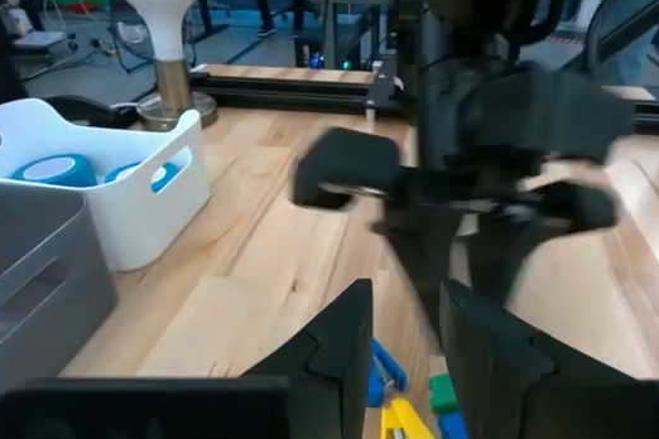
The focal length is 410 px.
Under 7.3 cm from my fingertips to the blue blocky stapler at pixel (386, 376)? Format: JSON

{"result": false}

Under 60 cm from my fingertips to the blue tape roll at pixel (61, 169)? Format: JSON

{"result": true}

